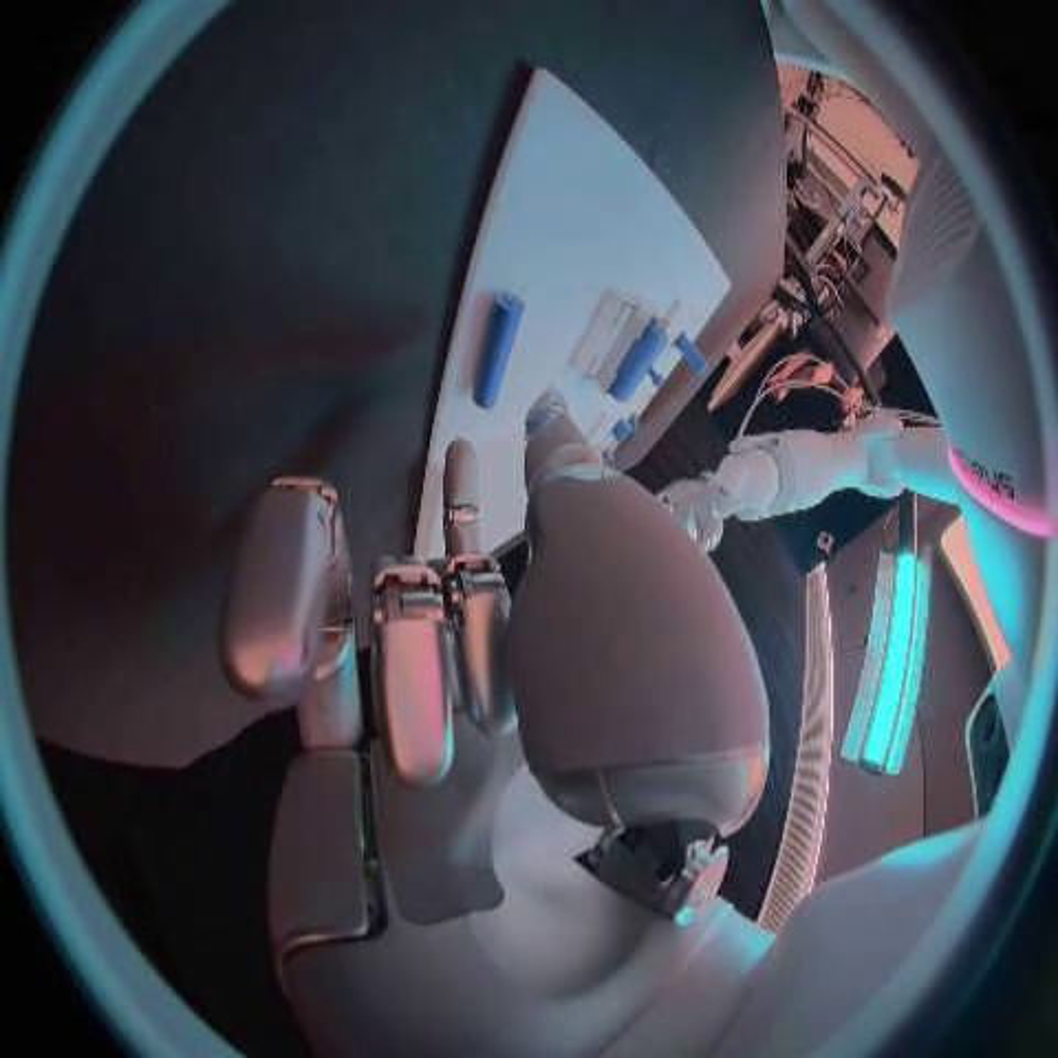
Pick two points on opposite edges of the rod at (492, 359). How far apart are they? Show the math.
Real size ≈ 4.9 cm
Endpoints: (479, 404), (512, 294)
Apparent size = √((512 − 479)² + (404 − 294)²) = 115 px
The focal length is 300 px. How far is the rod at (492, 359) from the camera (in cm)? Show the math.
Distance from the camera = focal length × real size / apparent size = 300 × 4.9 / 115 = 12.8 cm
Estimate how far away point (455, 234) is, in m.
0.091
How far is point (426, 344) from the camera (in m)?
0.123
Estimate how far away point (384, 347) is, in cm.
10.9
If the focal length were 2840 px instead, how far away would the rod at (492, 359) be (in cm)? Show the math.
Distance from the camera = focal length × real size / apparent size = 2840 × 4.9 / 115 = 121.0 cm
